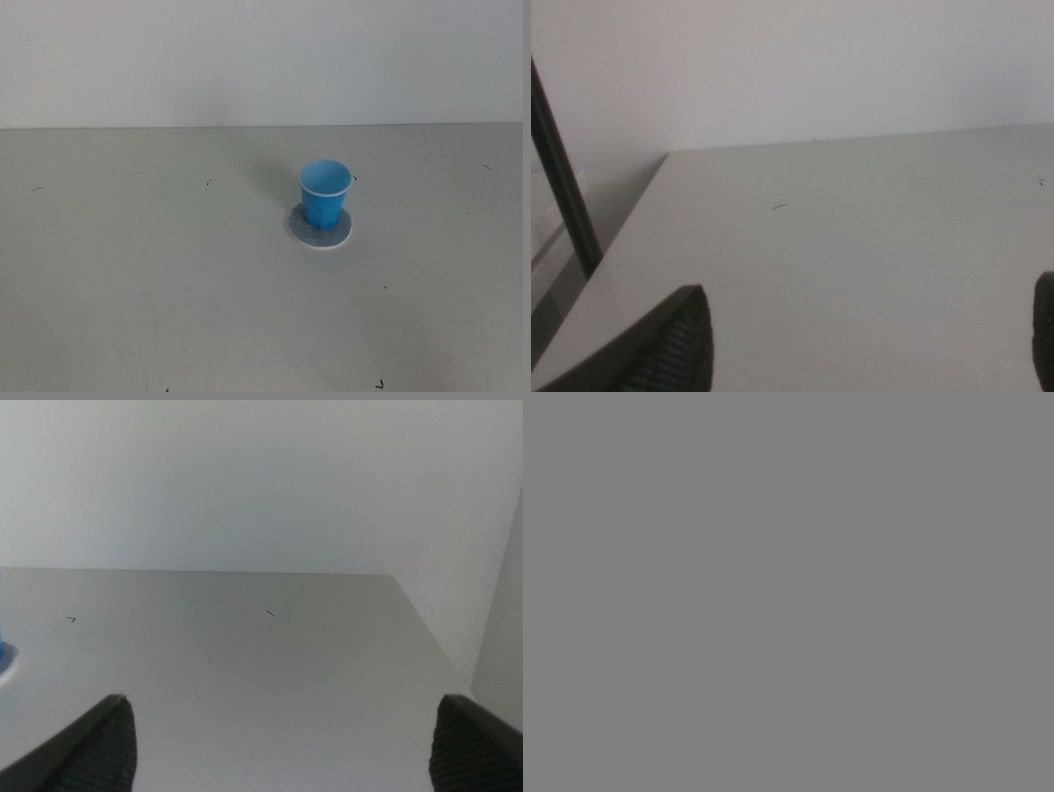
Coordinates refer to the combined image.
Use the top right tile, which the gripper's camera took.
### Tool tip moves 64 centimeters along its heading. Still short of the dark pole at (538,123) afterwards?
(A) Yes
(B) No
B

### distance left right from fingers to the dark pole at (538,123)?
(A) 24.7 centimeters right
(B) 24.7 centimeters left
B

